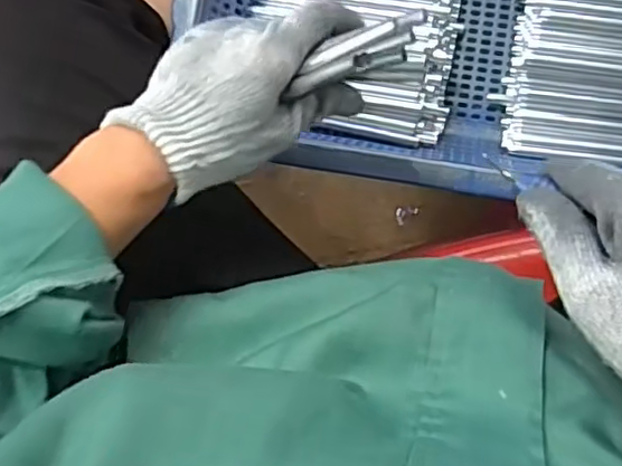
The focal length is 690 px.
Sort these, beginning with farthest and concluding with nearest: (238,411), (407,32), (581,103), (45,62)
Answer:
(581,103) > (45,62) > (407,32) > (238,411)

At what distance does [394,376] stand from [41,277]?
0.544ft

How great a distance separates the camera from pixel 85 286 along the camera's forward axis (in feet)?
1.068

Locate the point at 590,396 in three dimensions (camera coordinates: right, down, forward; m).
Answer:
(0.129, 0.075, 0.320)

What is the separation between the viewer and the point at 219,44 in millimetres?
364

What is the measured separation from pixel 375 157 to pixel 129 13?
20.0cm

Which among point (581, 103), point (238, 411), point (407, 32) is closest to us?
point (238, 411)

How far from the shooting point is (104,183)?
35.5 centimetres

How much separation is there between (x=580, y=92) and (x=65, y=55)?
14.99 inches

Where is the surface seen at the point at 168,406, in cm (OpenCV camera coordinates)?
(-4.9, 5.9, 26.5)

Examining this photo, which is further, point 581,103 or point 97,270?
point 581,103

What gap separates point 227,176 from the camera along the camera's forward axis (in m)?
0.370

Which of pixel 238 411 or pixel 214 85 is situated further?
pixel 214 85

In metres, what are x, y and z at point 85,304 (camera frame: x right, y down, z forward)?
(-0.096, 0.029, 0.323)

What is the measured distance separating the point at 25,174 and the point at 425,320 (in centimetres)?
20.6

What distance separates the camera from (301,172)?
0.846 m

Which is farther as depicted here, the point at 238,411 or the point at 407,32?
the point at 407,32

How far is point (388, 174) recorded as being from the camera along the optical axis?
18.57 inches

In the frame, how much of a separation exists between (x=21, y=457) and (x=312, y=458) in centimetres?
9.2

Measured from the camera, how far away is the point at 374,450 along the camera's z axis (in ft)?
0.906

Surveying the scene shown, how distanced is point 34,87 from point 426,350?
11.49 inches

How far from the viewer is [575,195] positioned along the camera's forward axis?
30.3 centimetres

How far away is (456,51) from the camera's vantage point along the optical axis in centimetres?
56.5
